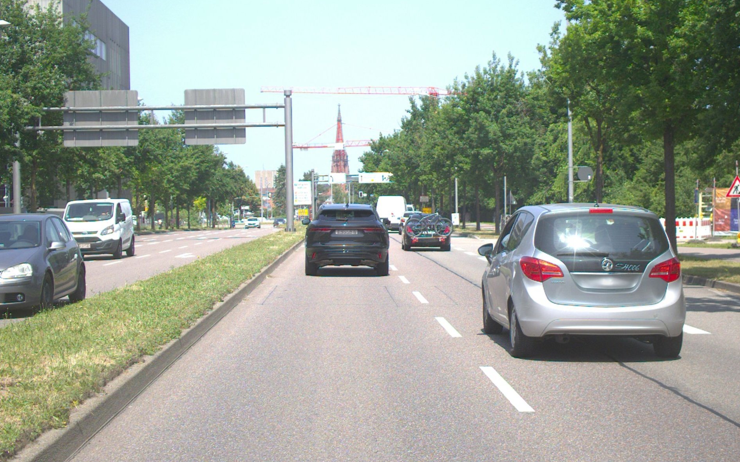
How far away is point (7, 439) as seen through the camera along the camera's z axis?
24.7 feet

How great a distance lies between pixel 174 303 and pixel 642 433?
9516mm

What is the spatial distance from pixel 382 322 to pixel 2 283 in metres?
5.30

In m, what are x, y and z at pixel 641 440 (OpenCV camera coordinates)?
(1.80, 1.38, 8.90)

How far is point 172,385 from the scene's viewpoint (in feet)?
37.7

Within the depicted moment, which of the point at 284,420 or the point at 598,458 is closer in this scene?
the point at 598,458

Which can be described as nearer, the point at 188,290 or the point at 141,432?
the point at 141,432

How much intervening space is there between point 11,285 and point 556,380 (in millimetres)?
9180

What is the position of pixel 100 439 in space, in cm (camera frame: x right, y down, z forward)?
(-174, 134, 868)

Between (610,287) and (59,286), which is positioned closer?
(610,287)

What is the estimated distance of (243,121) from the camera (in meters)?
72.8

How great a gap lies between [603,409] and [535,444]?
5.46 ft

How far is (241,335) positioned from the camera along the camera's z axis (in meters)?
16.1

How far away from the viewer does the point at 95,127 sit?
239ft

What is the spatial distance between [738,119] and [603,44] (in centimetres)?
986

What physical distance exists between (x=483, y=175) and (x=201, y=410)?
68.7 metres

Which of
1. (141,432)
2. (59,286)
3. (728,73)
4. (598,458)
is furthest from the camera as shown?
(728,73)

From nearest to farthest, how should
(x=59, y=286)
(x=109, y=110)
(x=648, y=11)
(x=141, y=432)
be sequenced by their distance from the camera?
(x=141, y=432), (x=59, y=286), (x=648, y=11), (x=109, y=110)

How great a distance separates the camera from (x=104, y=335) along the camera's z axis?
13048 mm

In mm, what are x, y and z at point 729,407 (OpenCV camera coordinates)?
(2788, 1361, 10413)

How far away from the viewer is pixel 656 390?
11.2m

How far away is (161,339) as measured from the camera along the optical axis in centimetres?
1300

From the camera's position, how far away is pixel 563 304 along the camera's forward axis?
1263 cm
